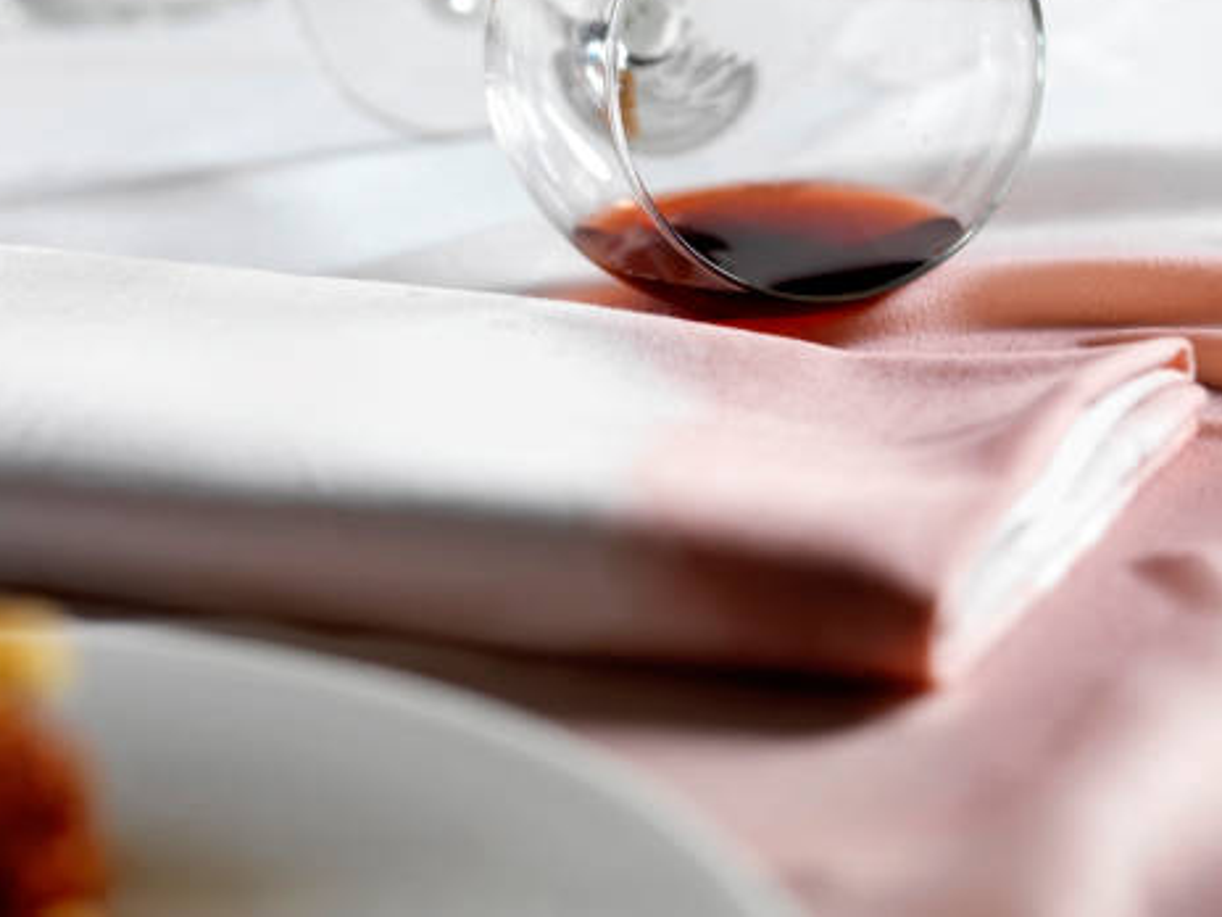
**How much distance separates the camera from the toppled wine glass at (x=696, y=30) (centimeters)? No need to be exact.**
Depth: 64 cm.

**Any idea how far the toppled wine glass at (x=696, y=30) is from the dark wine liquid at (x=775, y=238) (centimeters)? No need to be exact.**
It comes to 5 cm.

